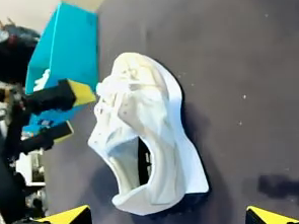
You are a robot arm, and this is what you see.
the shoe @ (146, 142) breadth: 13.8 centimeters.
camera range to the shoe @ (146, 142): 25.5 centimeters.
